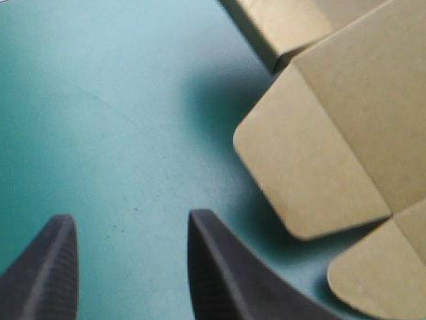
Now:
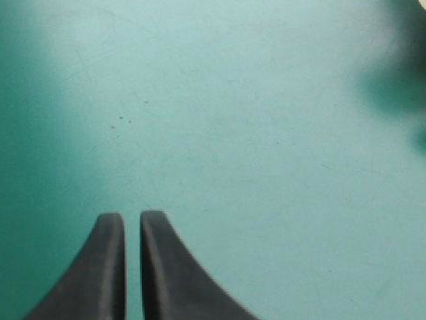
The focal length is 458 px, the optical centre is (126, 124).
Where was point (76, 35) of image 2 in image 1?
[69, 126]
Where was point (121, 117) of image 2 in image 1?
[114, 226]
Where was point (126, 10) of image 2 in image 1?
[113, 97]
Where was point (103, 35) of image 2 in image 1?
[94, 128]
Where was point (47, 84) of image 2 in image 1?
[46, 185]
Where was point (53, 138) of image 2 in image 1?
hidden
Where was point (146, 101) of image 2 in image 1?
[135, 209]
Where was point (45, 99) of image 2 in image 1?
[46, 202]
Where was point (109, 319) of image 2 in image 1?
on the gripper
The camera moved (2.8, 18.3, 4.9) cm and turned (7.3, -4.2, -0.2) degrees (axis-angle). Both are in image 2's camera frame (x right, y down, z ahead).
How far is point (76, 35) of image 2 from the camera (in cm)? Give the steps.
Same point in image 1: (69, 126)
Lens distortion: small
With the camera's turn undone = (69, 126) rotated by (-7.3, 4.2, 0.2) degrees = (102, 184)
Parallax in y = 184 - 35 = 149 px
Pixels from centre = 184 - 124 = 60 px
Depth = (focal length * move down - pixels from centre * move ahead) / parallax = (458 * 18.3 - 60 * 4.9) / 149 = (8381.4 - 294) / 149 = 8087.4 / 149 = 54.3 cm
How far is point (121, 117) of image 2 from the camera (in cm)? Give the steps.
Same point in image 1: (114, 226)
Lens distortion: small
With the camera's turn undone = (114, 226) rotated by (-7.3, 4.2, 0.2) degrees = (147, 290)
Parallax in y = 290 - 117 = 173 px
Pixels from centre = 290 - 124 = 166 px
Depth = (focal length * move down - pixels from centre * move ahead) / parallax = (458 * 18.3 - 166 * 4.9) / 173 = (8381.4 - 813.4) / 173 = 7568 / 173 = 43.7 cm
